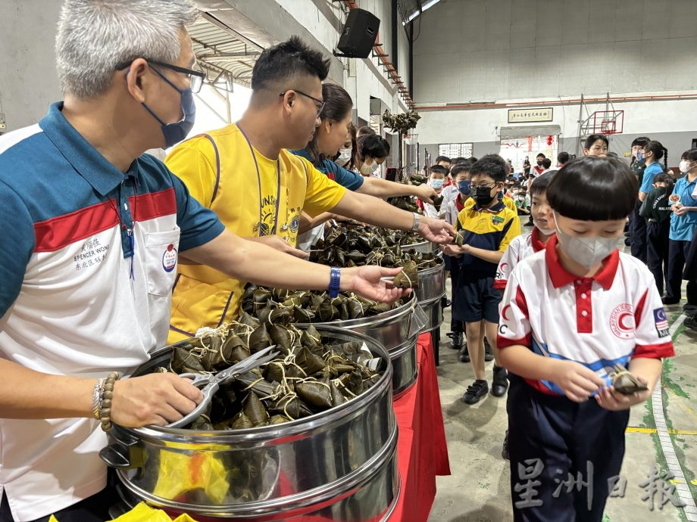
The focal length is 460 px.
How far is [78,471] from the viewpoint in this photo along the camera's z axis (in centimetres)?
88

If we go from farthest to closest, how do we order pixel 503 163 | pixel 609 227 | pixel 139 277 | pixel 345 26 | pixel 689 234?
pixel 345 26
pixel 689 234
pixel 503 163
pixel 609 227
pixel 139 277

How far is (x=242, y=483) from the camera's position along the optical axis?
2.40 ft

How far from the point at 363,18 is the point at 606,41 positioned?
13993mm

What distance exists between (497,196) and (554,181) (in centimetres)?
194

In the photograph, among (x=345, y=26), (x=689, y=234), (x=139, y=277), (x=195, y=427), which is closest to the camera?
(x=195, y=427)

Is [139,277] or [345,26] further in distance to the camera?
[345,26]

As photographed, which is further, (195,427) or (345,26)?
(345,26)

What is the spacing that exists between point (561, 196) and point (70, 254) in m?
1.15

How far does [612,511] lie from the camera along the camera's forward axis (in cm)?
226

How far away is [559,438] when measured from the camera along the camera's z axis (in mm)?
1369

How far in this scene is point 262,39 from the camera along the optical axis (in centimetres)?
463

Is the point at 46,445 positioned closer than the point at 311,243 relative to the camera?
Yes

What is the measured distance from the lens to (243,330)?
114 cm

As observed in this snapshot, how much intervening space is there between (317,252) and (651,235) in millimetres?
5337

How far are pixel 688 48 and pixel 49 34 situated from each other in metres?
20.1

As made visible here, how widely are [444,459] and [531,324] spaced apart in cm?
114

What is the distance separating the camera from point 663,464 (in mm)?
2578

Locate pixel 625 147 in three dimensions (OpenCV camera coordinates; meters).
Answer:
(9.95, -4.10, 16.62)

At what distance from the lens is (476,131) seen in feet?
59.2

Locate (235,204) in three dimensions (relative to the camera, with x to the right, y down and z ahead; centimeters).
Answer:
(-38, -19, 155)

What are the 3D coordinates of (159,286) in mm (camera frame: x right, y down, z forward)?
(-420, 56, 1028)

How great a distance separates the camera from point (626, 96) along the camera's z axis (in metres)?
16.5
